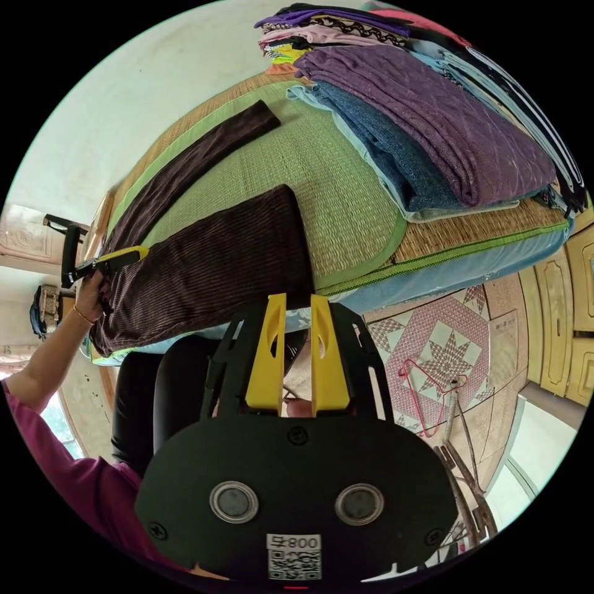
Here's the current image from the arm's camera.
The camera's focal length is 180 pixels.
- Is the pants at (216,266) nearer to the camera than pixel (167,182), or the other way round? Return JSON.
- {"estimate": "pants at (216,266)"}
